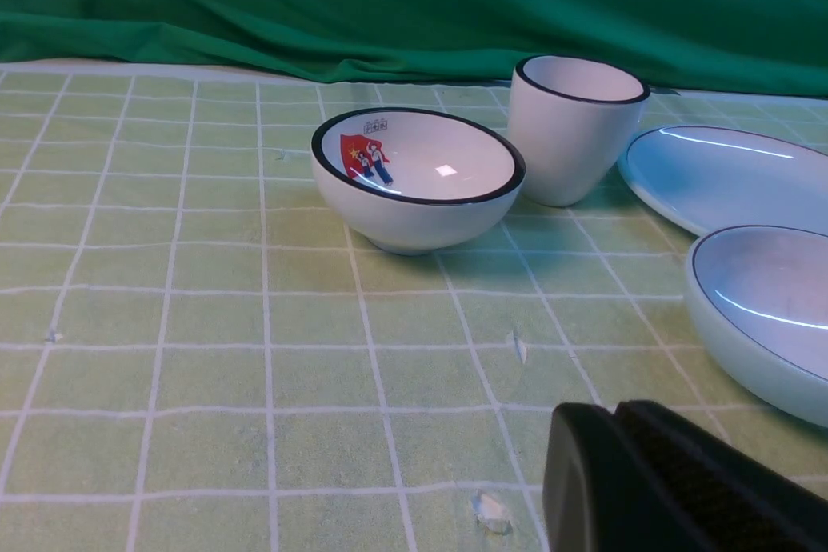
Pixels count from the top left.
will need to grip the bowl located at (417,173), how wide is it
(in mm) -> 103 mm
